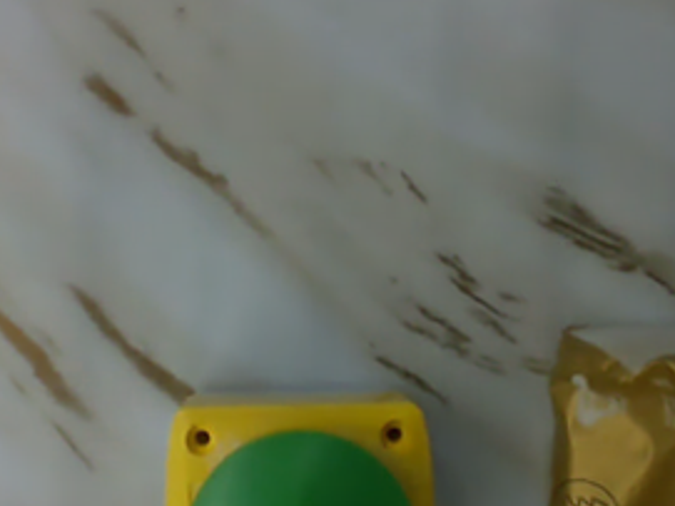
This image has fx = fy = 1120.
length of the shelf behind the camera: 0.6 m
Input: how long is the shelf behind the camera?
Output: 0.6 m
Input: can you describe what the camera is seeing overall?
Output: it's a slightly blurry view of a white marble-look surface with brown streaks. a yellow case with a round green part sits at the bottom edge, and a shiny gold wrapper is in the lower right corner. both are cut off by the frame.
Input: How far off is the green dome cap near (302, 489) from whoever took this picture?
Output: 10.7 inches
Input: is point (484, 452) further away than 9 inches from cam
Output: Yes
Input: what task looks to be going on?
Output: not clear, maybe pressing the button or picking something up
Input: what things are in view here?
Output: a yellow case with a round green top and a shiny gold packet, on a marble-patterned surface.
